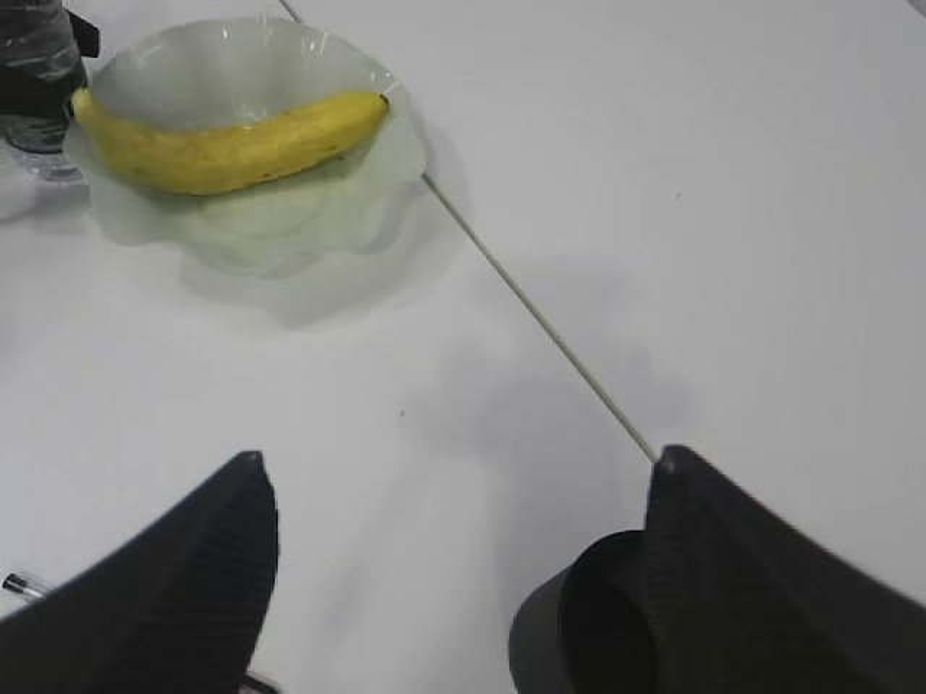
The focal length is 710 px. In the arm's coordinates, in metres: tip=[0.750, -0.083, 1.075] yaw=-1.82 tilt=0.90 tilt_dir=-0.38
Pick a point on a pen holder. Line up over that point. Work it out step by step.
Pen holder: at (579, 629)
Where the gripper would land: (366, 608)
Error right in the picture ≈ 0.111 m
Error up in the picture ≈ -0.012 m
Picture right, in the arm's axes = (cos(yaw), sin(yaw)) = (cos(-1.82), sin(-1.82)) = (-0.247, -0.969)
Picture up, in the arm's axes = (-sin(yaw), cos(yaw)) = (0.969, -0.247)
Move = error right · picture right + error up · picture up = 0.111 · (-0.247, -0.969) + (-0.012) · (0.969, -0.247) = (-0.039, -0.105) m
New position = tip + move = (0.750, -0.083) + (-0.039, -0.105) = (0.711, -0.188) m
Distance to move = √((-0.039)² + (-0.105)²) = 0.112 m
Lined up before moving (within 0.02 m)? 0.112 ≥ 0.02, so no
